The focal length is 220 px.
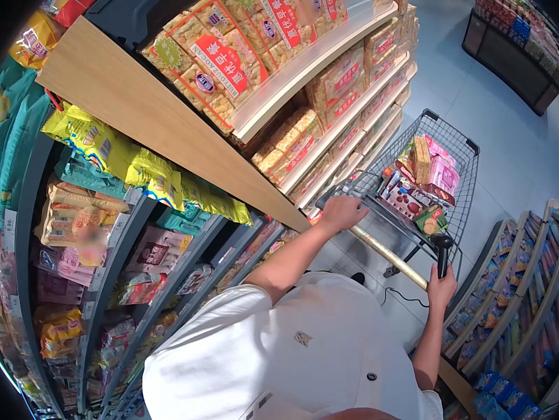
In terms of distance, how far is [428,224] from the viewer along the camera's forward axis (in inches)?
29.11

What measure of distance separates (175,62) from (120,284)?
63.9 centimetres

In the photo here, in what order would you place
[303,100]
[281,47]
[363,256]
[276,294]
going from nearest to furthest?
[281,47]
[276,294]
[303,100]
[363,256]

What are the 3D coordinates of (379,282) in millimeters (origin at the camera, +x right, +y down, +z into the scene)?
(670, 486, 1276)

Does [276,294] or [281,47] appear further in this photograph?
[276,294]

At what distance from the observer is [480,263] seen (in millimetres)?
942

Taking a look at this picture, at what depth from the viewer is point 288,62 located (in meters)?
0.341

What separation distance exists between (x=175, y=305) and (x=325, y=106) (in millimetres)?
1110

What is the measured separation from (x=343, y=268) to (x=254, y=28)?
1.408 meters

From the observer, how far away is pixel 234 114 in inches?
13.84

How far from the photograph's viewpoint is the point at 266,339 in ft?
0.696

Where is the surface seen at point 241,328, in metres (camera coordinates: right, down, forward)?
(-0.045, 0.135, 0.219)

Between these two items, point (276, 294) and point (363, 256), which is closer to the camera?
point (276, 294)

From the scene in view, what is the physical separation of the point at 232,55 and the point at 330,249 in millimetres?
1376

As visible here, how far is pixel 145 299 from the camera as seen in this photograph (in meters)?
0.619

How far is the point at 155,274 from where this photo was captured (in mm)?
625

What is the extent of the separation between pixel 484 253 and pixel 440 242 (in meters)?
1.122

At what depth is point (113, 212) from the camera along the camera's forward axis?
13.60 inches

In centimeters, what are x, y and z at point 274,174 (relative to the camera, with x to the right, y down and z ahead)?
(-1.3, -10.0, 60.3)

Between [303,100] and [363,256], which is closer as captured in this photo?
[303,100]

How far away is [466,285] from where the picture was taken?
3.177 ft

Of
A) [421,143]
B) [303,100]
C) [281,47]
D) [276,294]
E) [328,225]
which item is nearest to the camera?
[281,47]

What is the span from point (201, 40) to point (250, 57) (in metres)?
0.095
